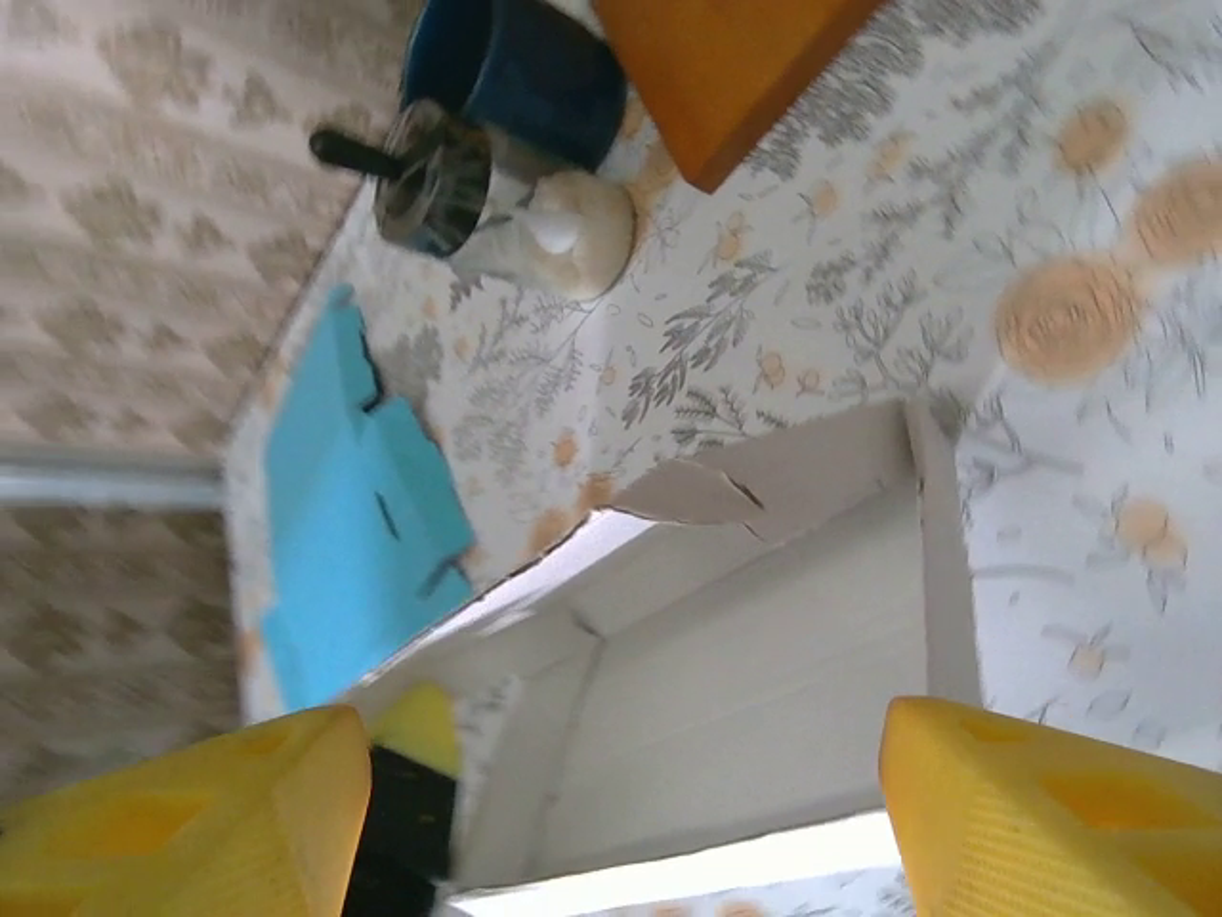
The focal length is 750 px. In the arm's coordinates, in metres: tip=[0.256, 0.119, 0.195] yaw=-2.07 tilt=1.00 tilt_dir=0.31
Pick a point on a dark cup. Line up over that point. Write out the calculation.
Dark cup: at (520, 67)
Where the gripper would land: (1095, 651)
Error right in the image ≈ -0.178 m
Error up in the image ≈ 0.255 m
Image right, in the arm's axes = (cos(yaw), sin(yaw)) = (cos(-2.07), sin(-2.07)) = (-0.479, -0.878)
Image up, in the arm's axes = (-sin(yaw), cos(yaw)) = (0.878, -0.479)
Move = error right × image right + error up × image up = -0.178 × (-0.479, -0.878) + 0.255 × (0.878, -0.479) = (0.309, 0.034) m
Target = tip + move = (0.256, 0.119) + (0.309, 0.034) = (0.565, 0.153) m
Distance to move = √(0.309² + 0.034²) = 0.311 m
Lined up before moving (within 0.02 m)? 0.311 ≥ 0.02, so no
